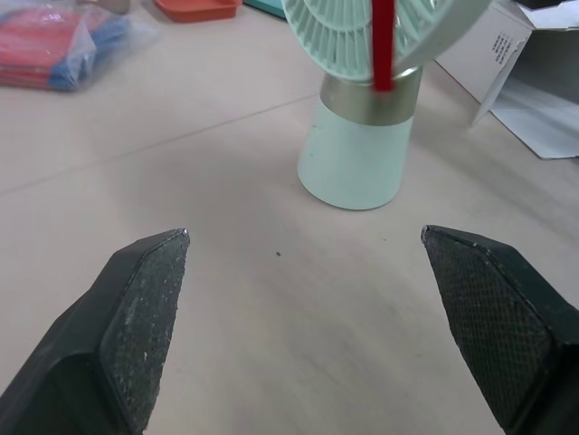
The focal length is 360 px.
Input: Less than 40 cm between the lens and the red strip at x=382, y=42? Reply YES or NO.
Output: YES
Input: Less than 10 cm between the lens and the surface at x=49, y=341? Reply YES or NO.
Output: YES
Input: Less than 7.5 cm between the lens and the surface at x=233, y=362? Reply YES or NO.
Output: NO
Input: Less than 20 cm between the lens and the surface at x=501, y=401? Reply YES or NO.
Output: YES
